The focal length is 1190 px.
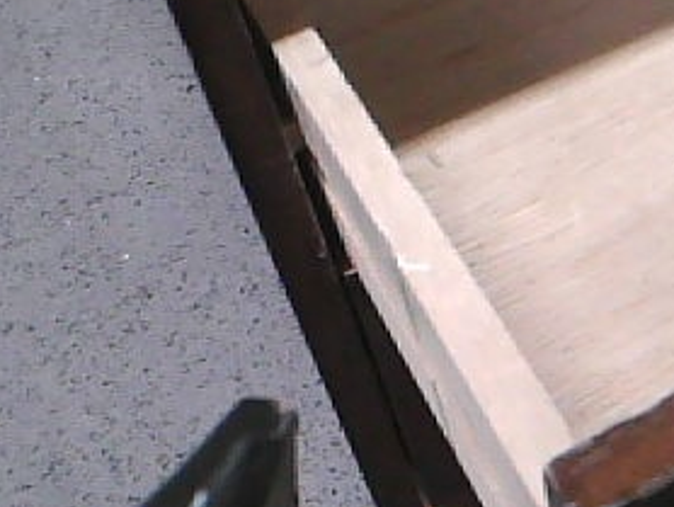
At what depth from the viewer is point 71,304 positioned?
1.511ft

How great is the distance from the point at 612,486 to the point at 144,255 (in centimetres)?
35.0

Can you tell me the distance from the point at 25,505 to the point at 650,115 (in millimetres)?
240

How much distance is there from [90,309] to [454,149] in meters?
0.220

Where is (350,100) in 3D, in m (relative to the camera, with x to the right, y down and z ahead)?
(0.002, -0.028, 0.219)

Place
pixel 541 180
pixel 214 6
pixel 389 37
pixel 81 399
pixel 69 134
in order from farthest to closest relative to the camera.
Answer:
pixel 69 134 > pixel 81 399 > pixel 389 37 > pixel 541 180 > pixel 214 6

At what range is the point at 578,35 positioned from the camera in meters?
0.291

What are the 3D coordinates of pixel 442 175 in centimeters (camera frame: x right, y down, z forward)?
(2.4, -1.7, 27.1)

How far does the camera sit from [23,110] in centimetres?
55.3

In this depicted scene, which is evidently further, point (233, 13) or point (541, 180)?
point (541, 180)

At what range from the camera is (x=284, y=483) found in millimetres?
111

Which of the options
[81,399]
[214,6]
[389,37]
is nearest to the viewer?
[214,6]

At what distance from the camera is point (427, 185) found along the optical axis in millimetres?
269

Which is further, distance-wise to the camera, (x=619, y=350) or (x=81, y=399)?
(x=81, y=399)

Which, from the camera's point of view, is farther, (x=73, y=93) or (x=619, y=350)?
(x=73, y=93)

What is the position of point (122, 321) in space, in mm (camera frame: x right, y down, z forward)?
(-76, 24, 448)

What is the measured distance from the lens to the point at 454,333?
0.179 metres

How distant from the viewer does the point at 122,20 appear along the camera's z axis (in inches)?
23.06

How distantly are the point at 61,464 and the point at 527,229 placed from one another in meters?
0.212

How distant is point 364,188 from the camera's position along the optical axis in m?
0.204

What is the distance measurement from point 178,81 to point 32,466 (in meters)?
0.195

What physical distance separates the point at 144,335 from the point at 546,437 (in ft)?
0.968

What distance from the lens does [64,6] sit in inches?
23.86
